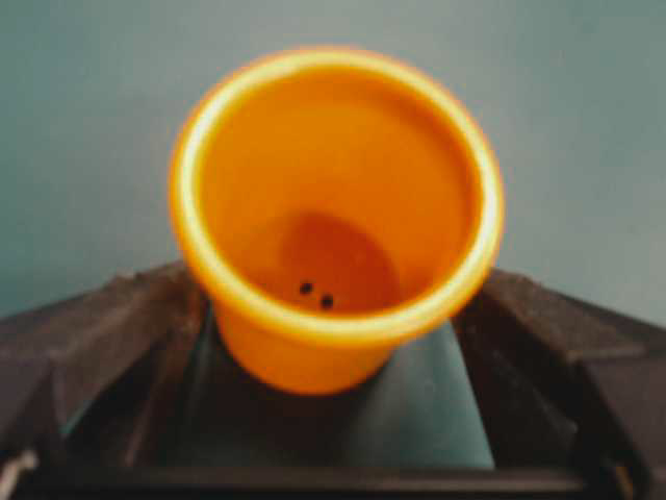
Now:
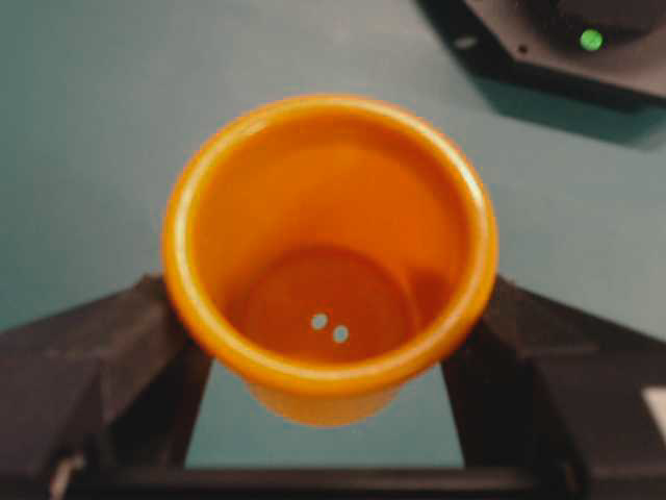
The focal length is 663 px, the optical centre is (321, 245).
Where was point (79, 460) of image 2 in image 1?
on the gripper
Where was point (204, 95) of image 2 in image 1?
out of view
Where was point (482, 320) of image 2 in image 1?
on the gripper
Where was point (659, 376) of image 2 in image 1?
on the gripper
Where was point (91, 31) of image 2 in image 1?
out of view
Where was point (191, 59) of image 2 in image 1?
out of view
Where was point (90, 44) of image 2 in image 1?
out of view
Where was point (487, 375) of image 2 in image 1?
on the gripper
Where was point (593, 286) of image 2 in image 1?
out of view
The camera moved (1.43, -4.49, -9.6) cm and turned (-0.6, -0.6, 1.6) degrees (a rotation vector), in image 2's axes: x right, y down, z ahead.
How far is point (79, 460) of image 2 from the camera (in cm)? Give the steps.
Match in image 1: it moves with the camera, so can't triangulate
Estimated depth: about 8.8 cm
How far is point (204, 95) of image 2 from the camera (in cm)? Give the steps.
Match in image 1: out of view, so can't triangulate
Estimated depth: about 31.2 cm
